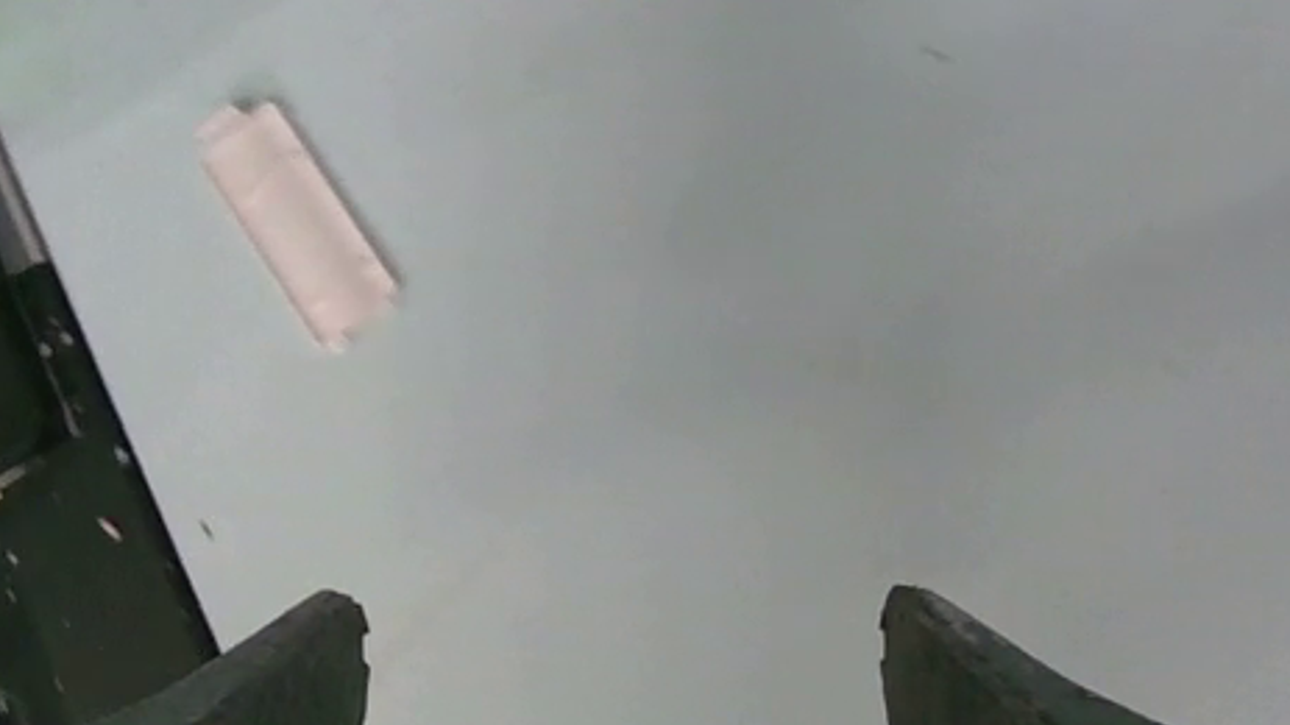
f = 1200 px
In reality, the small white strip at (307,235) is 2.3 cm wide.
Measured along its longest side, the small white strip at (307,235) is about 6.2 cm.
